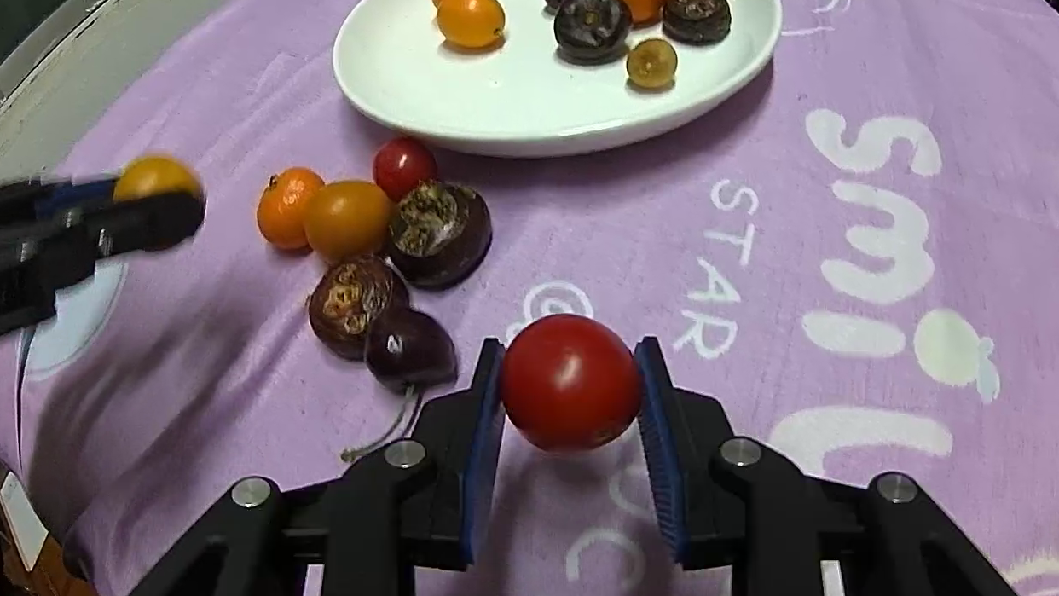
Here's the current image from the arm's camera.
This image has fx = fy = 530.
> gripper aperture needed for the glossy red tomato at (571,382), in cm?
~3.0 cm
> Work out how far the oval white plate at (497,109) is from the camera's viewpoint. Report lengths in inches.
~10.1 in
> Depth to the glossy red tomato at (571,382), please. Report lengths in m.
~0.102 m
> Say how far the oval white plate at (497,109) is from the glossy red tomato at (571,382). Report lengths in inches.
~7.2 in
